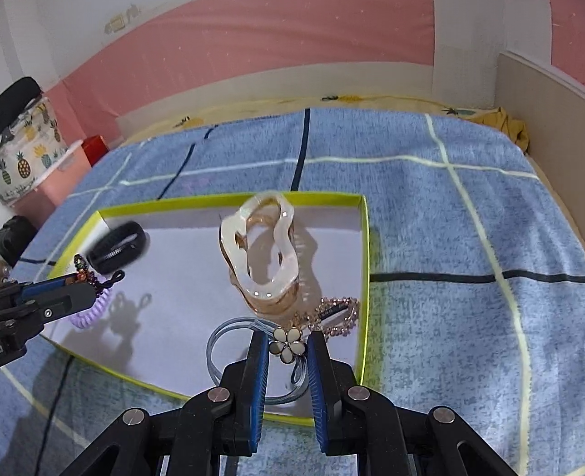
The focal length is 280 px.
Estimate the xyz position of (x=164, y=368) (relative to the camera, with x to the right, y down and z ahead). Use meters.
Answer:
(-0.083, 0.082, 0.153)

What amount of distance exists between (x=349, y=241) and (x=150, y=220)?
188 mm

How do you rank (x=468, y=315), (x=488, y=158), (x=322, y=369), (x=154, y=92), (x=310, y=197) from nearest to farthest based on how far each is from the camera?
(x=322, y=369), (x=468, y=315), (x=310, y=197), (x=488, y=158), (x=154, y=92)

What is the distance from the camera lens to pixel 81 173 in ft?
3.79

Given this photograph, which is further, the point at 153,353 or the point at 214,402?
the point at 153,353

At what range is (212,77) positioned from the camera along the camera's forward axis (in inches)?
45.90

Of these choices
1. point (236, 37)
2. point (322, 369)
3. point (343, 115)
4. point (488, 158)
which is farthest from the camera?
point (236, 37)

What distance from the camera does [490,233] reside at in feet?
0.64

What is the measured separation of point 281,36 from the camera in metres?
0.98

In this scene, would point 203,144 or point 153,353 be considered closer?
point 153,353

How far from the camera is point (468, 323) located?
0.474 ft

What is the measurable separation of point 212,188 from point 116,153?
34.4cm

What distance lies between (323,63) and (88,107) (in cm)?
146.4

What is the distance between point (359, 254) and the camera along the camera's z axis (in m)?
0.20

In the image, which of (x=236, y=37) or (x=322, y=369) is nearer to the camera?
(x=322, y=369)

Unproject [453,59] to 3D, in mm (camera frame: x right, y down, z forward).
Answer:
(677, -783, 864)

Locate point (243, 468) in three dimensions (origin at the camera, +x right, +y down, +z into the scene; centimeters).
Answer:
(-2.5, 11.7, 10.6)

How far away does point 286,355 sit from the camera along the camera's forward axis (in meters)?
0.12

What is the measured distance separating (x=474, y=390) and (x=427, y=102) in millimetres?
1276

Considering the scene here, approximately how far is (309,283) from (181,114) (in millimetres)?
1472

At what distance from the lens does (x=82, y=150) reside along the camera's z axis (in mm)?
1143

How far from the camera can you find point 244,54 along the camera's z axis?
1.07 m

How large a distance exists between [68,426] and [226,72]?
4.554 ft
